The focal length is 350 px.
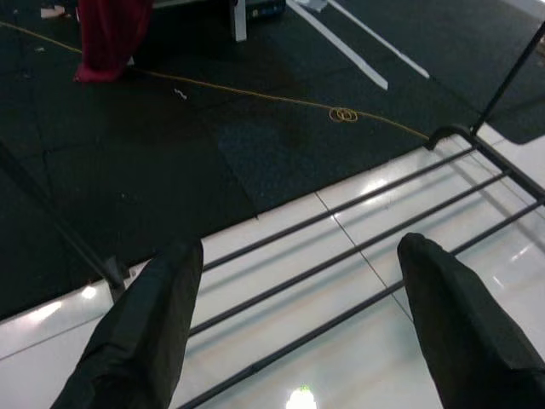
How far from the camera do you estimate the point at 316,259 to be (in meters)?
0.78

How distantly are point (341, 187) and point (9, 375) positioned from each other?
2.579ft

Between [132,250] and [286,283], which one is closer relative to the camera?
[286,283]

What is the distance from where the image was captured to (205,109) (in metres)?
1.01

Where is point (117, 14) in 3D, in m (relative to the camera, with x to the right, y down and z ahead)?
(-0.414, -0.496, 0.889)

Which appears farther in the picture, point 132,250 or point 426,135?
point 426,135

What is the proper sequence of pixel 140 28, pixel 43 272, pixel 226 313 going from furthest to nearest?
1. pixel 140 28
2. pixel 43 272
3. pixel 226 313

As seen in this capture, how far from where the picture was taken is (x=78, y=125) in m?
0.94

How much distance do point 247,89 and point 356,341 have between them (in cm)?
78.0

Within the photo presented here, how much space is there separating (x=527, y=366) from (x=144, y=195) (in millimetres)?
856

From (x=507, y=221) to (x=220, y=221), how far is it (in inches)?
26.02

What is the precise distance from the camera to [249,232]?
80.8 centimetres

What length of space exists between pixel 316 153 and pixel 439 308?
2.899 feet

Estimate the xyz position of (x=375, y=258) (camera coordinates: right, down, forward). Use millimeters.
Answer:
(226, 123, 789)

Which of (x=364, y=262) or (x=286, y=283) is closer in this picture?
(x=286, y=283)

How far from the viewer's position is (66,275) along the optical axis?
702 millimetres

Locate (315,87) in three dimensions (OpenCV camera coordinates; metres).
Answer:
(0.125, -0.376, 1.098)

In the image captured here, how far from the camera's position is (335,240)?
2.654 ft

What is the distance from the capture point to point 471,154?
3.273ft

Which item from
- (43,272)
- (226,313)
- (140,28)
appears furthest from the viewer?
(140,28)

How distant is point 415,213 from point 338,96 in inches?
17.58

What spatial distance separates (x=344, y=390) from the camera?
622 mm

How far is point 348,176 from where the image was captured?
913 millimetres
